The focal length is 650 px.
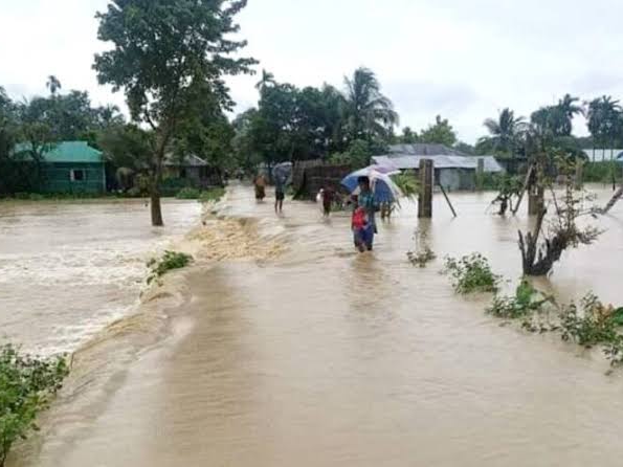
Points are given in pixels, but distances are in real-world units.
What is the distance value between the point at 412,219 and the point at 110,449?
1736 cm

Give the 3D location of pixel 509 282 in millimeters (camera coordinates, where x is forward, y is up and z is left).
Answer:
(9351, -698, -2835)

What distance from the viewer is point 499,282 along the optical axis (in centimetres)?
925

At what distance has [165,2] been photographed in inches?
868

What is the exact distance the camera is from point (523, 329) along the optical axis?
691 cm

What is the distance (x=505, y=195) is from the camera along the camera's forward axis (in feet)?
73.7

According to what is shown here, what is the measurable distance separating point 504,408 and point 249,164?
61.6 m

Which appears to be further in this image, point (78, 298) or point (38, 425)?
point (78, 298)

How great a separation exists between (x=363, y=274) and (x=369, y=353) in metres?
4.32

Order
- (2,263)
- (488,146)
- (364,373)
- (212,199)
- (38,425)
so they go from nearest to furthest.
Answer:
(38,425) < (364,373) < (2,263) < (212,199) < (488,146)

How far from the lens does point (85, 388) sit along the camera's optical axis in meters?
5.52

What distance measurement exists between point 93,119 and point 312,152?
36532 mm

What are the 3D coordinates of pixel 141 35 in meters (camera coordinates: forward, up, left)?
(22.35, 6.87, 5.87)

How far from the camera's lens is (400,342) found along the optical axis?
670cm

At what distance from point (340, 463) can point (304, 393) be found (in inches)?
50.6

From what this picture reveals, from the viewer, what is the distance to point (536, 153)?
11.4m

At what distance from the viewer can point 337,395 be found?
5.19 m

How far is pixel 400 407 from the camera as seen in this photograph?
16.1 ft

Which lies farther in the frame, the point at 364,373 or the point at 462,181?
the point at 462,181

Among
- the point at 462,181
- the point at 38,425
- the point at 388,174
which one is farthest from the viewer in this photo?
the point at 462,181

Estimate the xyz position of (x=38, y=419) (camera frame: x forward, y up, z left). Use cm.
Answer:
(486, -140, 206)

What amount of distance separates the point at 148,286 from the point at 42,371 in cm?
611

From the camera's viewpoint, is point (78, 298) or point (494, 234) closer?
point (78, 298)
